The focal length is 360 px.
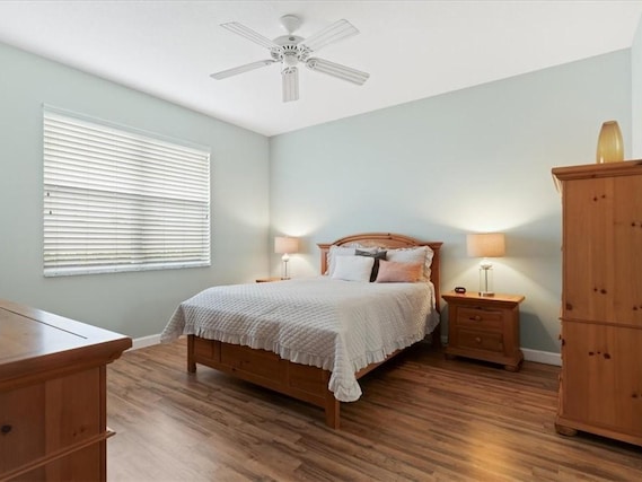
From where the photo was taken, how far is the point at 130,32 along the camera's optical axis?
2.68 metres

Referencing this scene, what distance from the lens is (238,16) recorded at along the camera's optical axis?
8.34ft

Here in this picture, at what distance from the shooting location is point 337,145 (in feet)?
15.8

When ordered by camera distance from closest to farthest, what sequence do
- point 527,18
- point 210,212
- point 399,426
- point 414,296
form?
point 399,426 < point 527,18 < point 414,296 < point 210,212

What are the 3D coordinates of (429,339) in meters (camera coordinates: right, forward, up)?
(1.18, 3.97, -1.08)

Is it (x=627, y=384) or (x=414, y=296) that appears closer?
(x=627, y=384)

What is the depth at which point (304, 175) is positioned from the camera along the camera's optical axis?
16.9 feet

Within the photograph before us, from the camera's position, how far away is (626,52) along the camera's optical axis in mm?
3137

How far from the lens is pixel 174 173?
4.16 m

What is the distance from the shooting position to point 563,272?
2174mm

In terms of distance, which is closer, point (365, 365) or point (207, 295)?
point (365, 365)

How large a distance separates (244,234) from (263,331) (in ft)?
8.97

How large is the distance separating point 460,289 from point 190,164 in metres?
3.42

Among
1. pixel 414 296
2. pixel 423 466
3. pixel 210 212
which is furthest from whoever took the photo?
pixel 210 212

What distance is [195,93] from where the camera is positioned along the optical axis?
3797 millimetres

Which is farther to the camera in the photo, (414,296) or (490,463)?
(414,296)

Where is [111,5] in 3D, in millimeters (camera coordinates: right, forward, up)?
(-1429, 2371, 1602)

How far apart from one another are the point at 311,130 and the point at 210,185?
1.63 meters

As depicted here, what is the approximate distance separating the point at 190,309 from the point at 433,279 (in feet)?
8.33

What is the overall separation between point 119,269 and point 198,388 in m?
1.64

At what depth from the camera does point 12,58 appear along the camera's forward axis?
9.39 ft

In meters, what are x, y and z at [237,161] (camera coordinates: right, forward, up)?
(-1.18, 4.98, 1.11)

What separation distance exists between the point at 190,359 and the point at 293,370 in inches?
45.2
